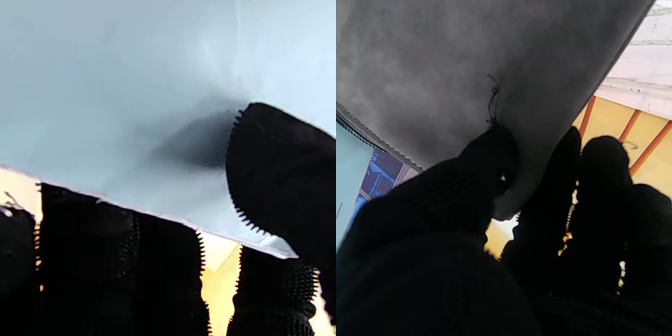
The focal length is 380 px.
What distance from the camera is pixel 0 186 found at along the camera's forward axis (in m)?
0.457

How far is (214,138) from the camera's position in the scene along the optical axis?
0.098 m

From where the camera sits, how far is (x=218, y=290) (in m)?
0.564

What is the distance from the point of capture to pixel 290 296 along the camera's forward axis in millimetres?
107
